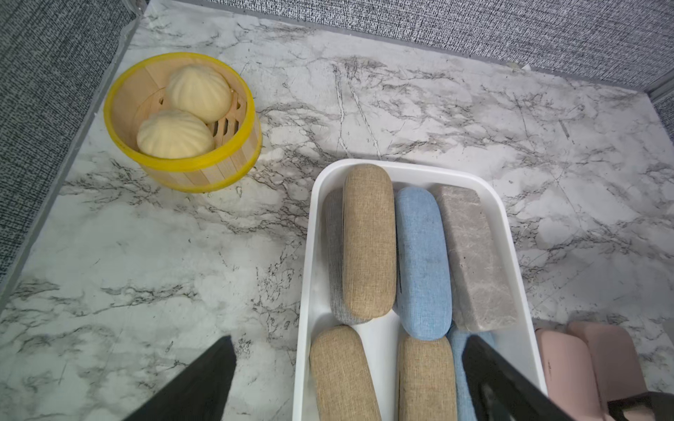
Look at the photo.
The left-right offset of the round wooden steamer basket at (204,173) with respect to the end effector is 6.5 in to the left.
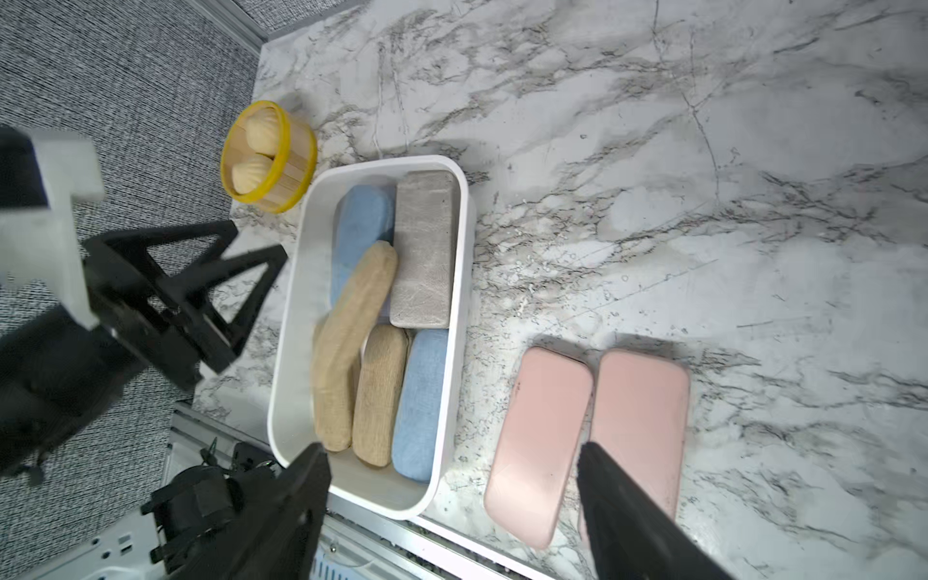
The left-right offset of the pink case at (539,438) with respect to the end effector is 3.2 in to the right.
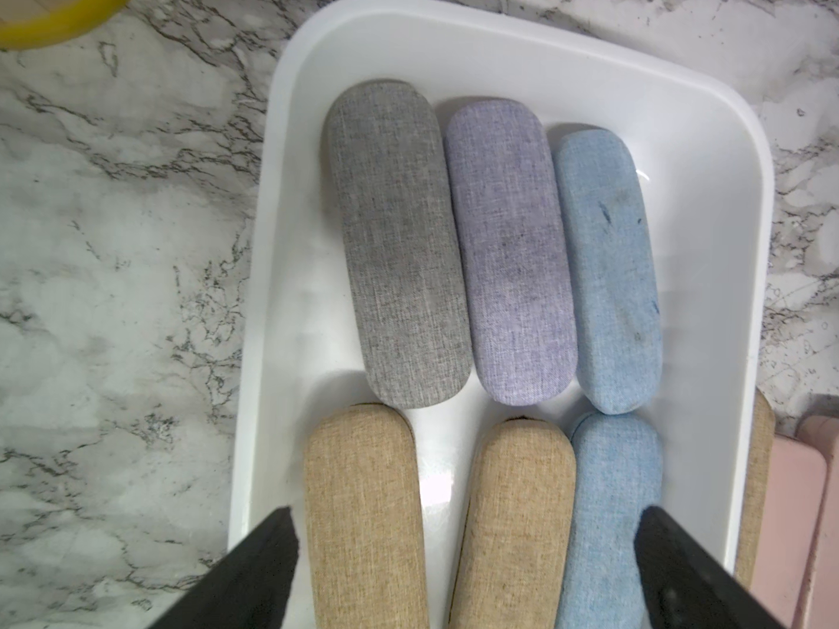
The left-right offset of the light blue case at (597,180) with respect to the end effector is 3.1 in to the right.
